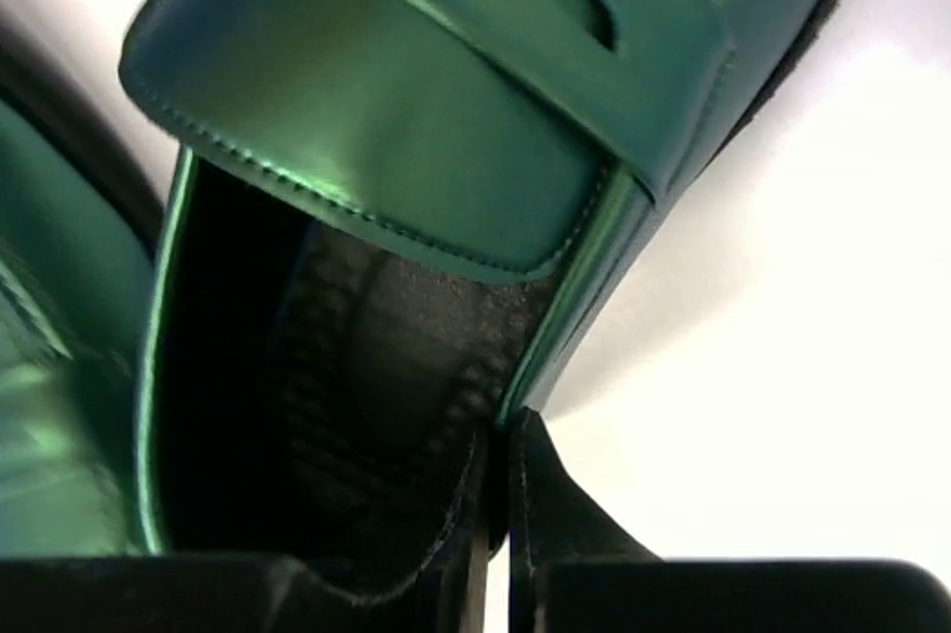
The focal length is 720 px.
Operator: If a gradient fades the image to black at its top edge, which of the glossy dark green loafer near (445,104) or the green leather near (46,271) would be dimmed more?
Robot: The glossy dark green loafer.
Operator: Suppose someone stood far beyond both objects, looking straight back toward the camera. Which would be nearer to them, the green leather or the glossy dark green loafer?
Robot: The green leather.
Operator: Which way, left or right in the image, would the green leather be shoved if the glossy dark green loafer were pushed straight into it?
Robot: Left.
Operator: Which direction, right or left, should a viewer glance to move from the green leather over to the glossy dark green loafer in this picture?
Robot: Right.
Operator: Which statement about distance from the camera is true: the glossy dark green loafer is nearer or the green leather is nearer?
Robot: The glossy dark green loafer is nearer.
